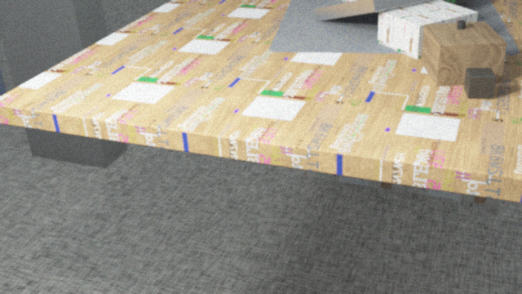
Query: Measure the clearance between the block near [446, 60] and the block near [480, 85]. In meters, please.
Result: around 0.013 m
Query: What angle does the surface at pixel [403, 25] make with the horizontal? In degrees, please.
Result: around 89 degrees
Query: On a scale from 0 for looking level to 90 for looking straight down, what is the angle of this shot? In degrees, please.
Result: around 28 degrees
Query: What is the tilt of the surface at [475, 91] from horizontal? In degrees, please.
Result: around 90 degrees
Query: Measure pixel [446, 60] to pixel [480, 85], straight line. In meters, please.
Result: around 0.057 m
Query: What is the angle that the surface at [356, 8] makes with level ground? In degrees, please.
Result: around 90 degrees
